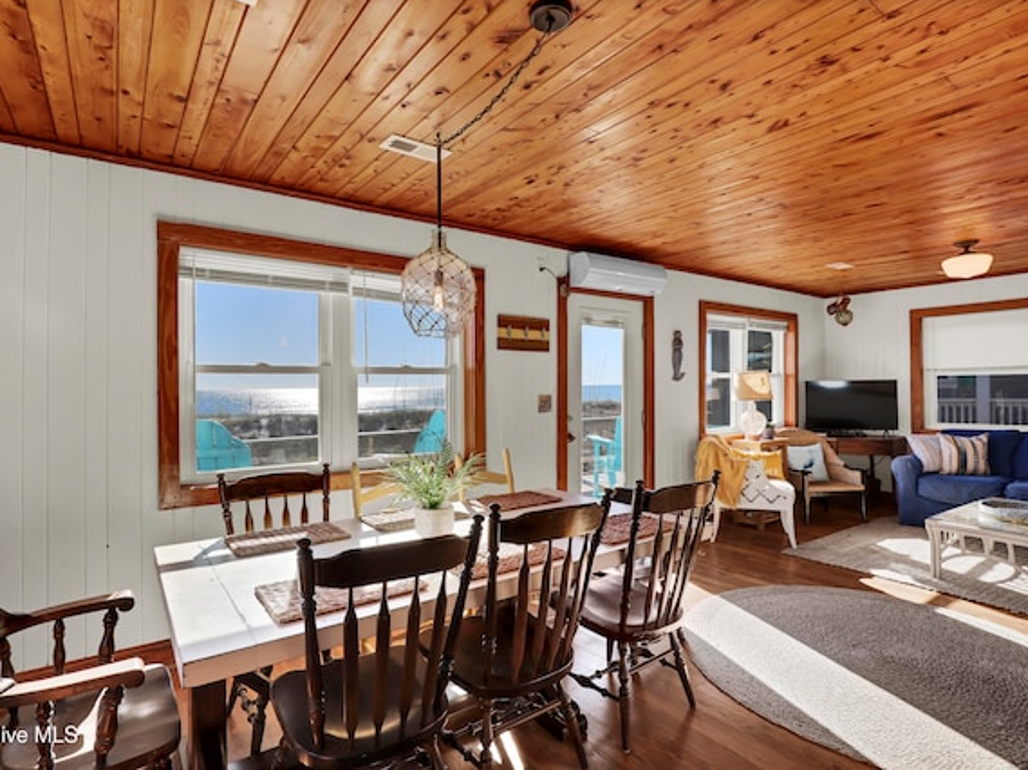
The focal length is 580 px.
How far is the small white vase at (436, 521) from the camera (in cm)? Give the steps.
Edge pixels: (414, 521), (454, 521)
True size ≈ 15.0 cm
Size in the image = 454 − 414 = 40 px
Distance from the camera = focal length × true size ÷ size in the image = 580 × 15.0 ÷ 40 = 217.5 cm
